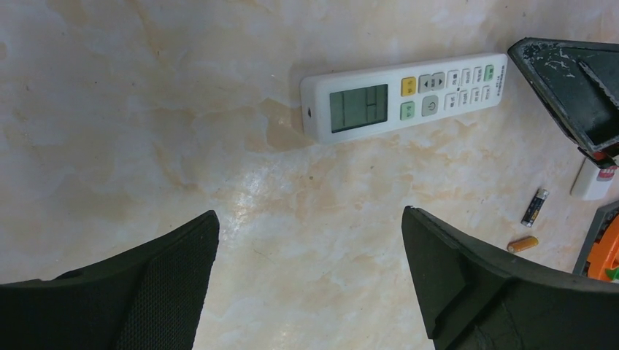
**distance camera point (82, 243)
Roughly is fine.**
The distance from the camera to point (82, 243) is 15 cm.

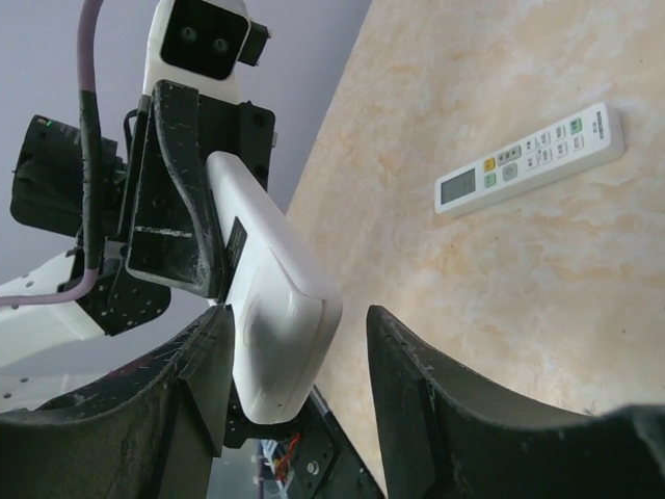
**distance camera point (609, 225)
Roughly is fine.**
The distance from the camera to point (609, 225) is 30 cm.

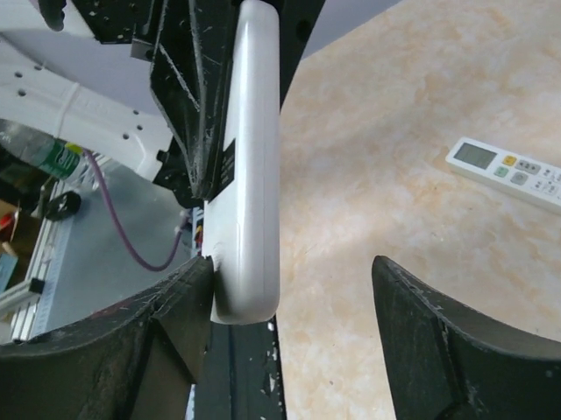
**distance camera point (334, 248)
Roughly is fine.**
The distance from the camera to point (334, 248) is 45 cm.

